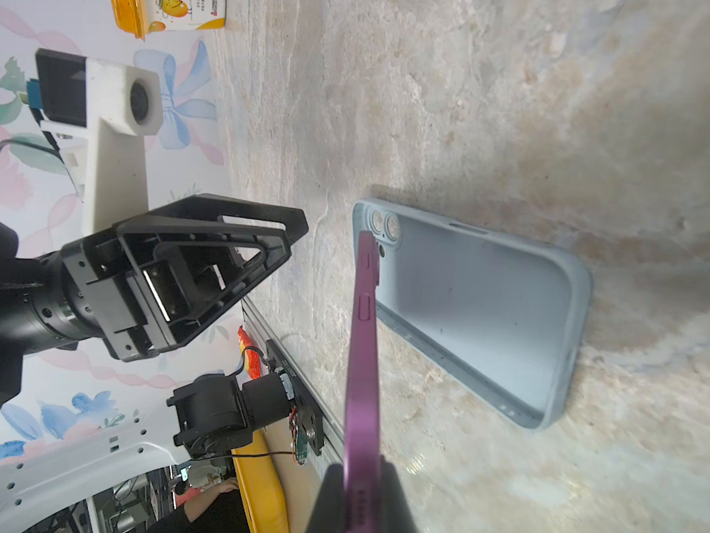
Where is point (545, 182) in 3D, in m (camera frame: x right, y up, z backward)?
(0.070, 0.028, -0.129)

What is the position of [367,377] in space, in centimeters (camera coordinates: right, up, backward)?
(0.3, -2.6, -8.4)

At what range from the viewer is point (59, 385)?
618 mm

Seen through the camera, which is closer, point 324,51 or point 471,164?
point 471,164

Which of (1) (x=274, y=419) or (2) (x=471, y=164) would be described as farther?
(1) (x=274, y=419)

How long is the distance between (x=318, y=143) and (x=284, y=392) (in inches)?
12.84

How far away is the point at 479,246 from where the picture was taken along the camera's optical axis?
16.1 cm

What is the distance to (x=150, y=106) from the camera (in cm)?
20.3

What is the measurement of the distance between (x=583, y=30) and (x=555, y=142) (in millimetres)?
31

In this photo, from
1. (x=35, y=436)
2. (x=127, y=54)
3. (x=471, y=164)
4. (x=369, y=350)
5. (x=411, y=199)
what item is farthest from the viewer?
(x=35, y=436)

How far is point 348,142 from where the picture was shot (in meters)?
0.246

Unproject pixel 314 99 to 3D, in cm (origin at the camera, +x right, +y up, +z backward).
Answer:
(-3.2, 12.1, -28.0)

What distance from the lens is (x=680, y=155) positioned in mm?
95

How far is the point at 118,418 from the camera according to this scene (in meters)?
0.680

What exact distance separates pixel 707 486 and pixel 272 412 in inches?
17.35

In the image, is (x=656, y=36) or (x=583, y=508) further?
(x=583, y=508)

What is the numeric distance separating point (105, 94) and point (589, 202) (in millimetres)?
220

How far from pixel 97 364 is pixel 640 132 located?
2.607 ft

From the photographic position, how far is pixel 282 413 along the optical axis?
18.65 inches

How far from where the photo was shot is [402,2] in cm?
17.7

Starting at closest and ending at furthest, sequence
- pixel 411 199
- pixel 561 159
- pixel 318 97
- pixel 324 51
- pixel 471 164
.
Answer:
1. pixel 561 159
2. pixel 471 164
3. pixel 411 199
4. pixel 324 51
5. pixel 318 97

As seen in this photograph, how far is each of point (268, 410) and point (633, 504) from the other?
0.417 meters

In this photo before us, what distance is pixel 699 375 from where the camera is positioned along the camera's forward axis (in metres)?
0.099
